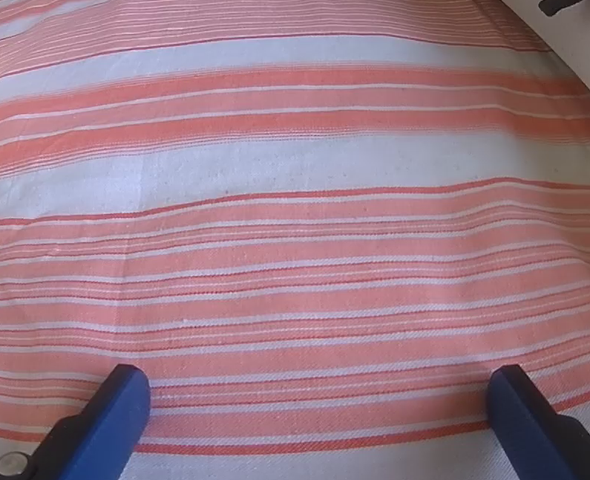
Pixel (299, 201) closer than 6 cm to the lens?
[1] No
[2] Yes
[1] No
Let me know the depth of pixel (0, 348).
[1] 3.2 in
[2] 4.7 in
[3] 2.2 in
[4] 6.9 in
[2] 4.7 in
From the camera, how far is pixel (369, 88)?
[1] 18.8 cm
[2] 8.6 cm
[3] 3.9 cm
[1] 18.8 cm
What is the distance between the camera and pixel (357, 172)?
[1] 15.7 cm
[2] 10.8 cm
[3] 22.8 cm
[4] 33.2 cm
[1] 15.7 cm
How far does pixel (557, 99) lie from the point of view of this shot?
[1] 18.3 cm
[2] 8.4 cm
[1] 18.3 cm
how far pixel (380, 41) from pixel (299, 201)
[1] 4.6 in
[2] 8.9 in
[1] 4.6 in
